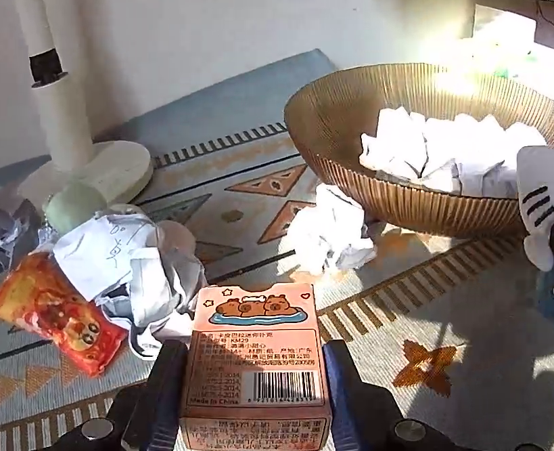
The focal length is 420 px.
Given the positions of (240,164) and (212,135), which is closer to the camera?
(240,164)

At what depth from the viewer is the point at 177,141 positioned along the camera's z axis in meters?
0.460

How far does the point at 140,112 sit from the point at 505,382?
1.545 ft

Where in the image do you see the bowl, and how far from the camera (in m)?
(323, 129), 0.377 m

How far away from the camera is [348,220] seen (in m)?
0.256

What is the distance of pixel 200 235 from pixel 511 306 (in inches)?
9.19

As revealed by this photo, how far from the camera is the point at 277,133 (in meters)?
0.457

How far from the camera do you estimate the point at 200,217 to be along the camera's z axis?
0.342 m

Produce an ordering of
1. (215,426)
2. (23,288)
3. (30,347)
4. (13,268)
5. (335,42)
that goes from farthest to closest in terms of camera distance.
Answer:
(335,42) > (13,268) > (30,347) > (23,288) > (215,426)

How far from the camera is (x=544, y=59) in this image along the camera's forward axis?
529 millimetres

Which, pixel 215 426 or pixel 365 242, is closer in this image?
pixel 215 426

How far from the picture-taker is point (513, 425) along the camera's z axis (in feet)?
0.568

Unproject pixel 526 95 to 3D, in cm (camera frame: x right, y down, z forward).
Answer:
(25.4, -13.3, 35.3)

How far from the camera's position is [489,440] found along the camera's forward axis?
6.68 inches

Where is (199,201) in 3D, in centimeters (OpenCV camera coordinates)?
(-6.8, -2.1, 35.9)

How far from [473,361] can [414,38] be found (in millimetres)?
540

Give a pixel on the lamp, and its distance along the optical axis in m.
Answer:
(67, 116), 0.373 m

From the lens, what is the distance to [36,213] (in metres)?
0.310

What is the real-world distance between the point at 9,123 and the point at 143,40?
7.42 inches
